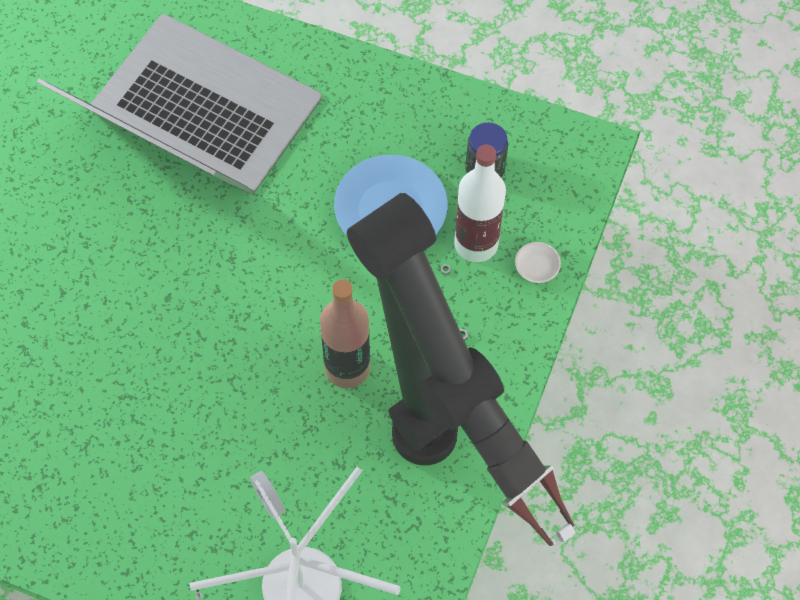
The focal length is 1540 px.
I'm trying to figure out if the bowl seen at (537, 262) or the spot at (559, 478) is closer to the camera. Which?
bowl seen at (537, 262)

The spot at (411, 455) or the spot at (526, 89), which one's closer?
spot at (411, 455)

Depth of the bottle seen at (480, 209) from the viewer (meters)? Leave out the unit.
2.47

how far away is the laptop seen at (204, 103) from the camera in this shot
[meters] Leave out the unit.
2.76

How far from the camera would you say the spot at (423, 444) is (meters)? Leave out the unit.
2.39

